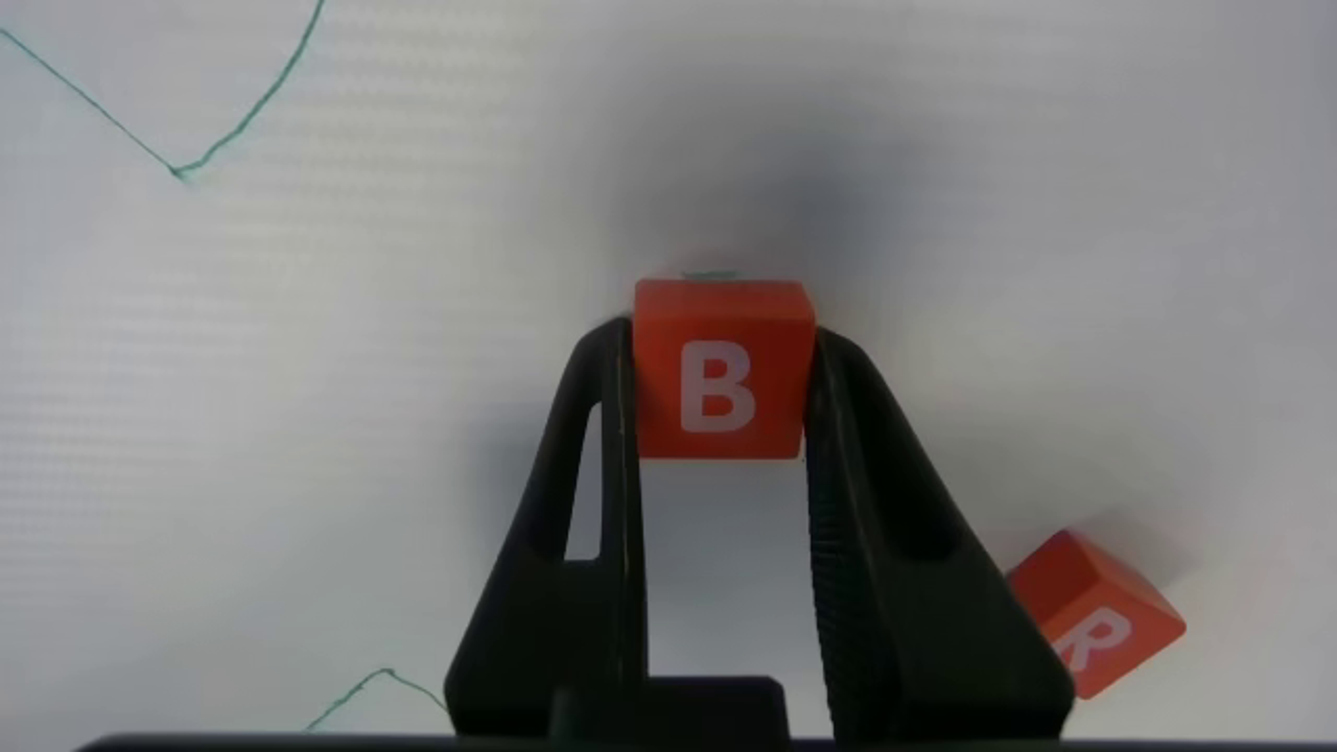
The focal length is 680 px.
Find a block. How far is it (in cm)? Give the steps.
Pixel: (721, 333)
Edge pixels: (722, 458), (725, 283)
Span in pixels = √((725 - 722)² + (458 - 283)²) = 175 px
Physical span ≈ 3.1 cm
Depth = focal length · physical span / span in pixels = 680 · 3.1 / 175 = 12.0 cm
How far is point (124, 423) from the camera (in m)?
0.135
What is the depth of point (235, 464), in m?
0.140
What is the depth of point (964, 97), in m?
0.110
